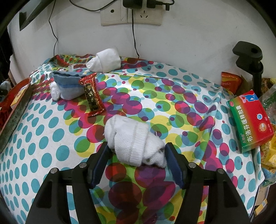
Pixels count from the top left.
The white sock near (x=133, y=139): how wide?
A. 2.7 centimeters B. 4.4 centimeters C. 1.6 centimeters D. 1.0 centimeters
B.
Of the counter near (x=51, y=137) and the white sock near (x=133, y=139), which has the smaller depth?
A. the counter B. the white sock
B.
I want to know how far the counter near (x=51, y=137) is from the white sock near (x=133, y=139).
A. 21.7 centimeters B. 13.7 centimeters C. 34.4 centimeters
B.
